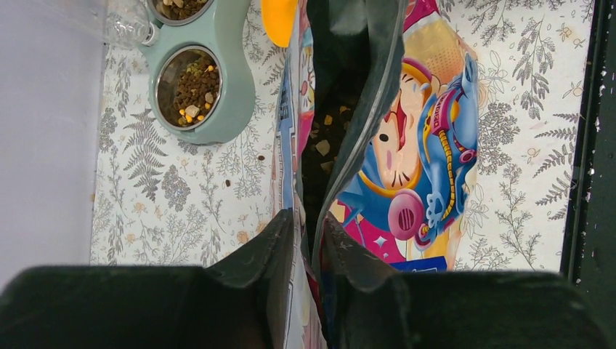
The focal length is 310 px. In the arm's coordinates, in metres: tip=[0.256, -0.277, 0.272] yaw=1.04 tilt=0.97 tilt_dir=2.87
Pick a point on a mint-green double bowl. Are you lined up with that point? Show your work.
Mint-green double bowl: pixel (208, 33)
Spot straight below the gripper: (379, 202)
Gap right in the picture ≈ -0.215 m
Gap up in the picture ≈ 0.225 m
Picture right, in the arm's axes = (cos(yaw), sin(yaw)) = (cos(1.04), sin(1.04)) = (0.506, 0.862)
Picture up, in the arm's axes = (-sin(yaw), cos(yaw)) = (-0.862, 0.506)
Move = gap right × picture right + gap up × picture up = -0.215 × (0.506, 0.862) + 0.225 × (-0.862, 0.506) = (-0.303, -0.071) m
New position = tip + move = (0.256, -0.277) + (-0.303, -0.071) = (-0.047, -0.348) m
Length of the move = √((-0.303)² + (-0.071)²) = 0.311 m
Lined up (within 0.02 m)? 0.311 ≥ 0.02, so no
